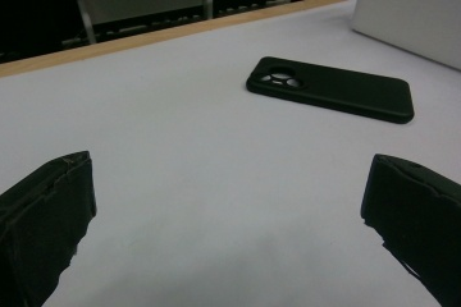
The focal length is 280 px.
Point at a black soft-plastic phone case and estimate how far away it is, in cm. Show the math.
Position in the image: (363, 94)
Edge pixels: (252, 72), (412, 103)
Span in pixels = √((412 - 252)² + (103 - 72)²) = 163 px
Physical span ≈ 16.2 cm
Depth = focal length × physical span / span in pixels = 280 × 16.2 / 163 = 27.8 cm
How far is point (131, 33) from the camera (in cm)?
202.6
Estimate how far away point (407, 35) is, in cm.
36.2
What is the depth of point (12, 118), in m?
0.28
